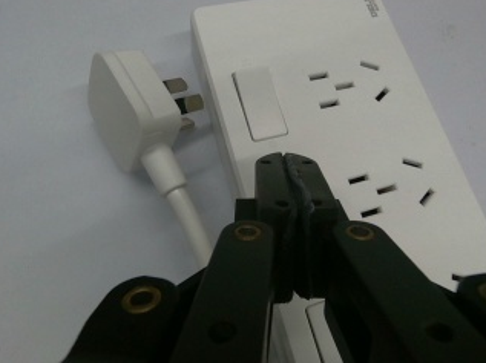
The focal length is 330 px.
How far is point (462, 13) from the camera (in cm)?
18.6
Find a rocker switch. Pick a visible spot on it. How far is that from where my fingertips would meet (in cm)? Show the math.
Where the fingertips would meet: at (290, 198), depth: about 11.2 cm
Rocker switch: at (259, 103), depth: about 12.4 cm
Forward = object depth - fingertip depth = 12.4 - 11.2 = 1.2 cm
Right of the fingertips: about -1.0 cm
Down from the fingertips: about -3.5 cm
Total distance = sqrt(forward^2 + right^2 + down^2) = sqrt(1.2^2 + (-1.0)^2 + (-3.5)^2) = 3.8 cm
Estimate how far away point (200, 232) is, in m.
0.113
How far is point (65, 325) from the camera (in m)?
0.116
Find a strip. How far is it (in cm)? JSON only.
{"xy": [364, 117], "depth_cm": 12.8}
